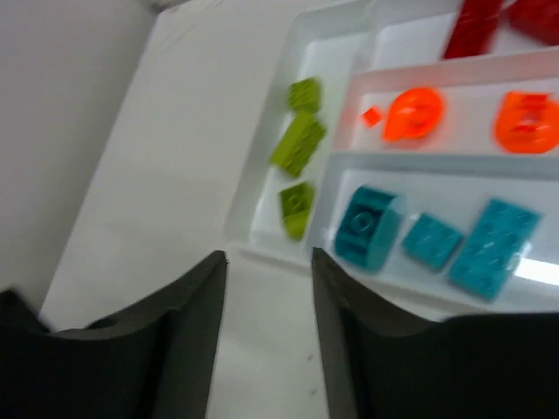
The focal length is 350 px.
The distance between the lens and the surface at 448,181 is 27.2 centimeters.
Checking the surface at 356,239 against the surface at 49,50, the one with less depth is the surface at 356,239.
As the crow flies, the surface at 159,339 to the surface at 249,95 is 42.3 centimeters.
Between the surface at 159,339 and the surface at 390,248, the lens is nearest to the surface at 159,339.
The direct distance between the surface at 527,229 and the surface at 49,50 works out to 76.3 centimeters.
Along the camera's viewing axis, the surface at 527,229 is 21.6 centimeters out.
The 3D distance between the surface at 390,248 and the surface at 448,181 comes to 7.0 centimeters.
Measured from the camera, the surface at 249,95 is 44.9 centimeters away.
